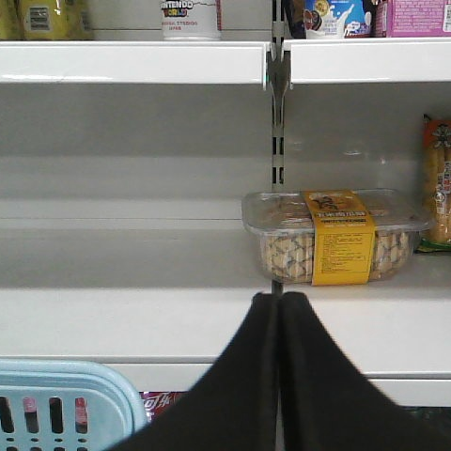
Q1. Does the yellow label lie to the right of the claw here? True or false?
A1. true

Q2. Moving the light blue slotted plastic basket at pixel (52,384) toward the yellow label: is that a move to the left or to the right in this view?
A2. right

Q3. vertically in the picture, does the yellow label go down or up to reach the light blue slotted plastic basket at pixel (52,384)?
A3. down

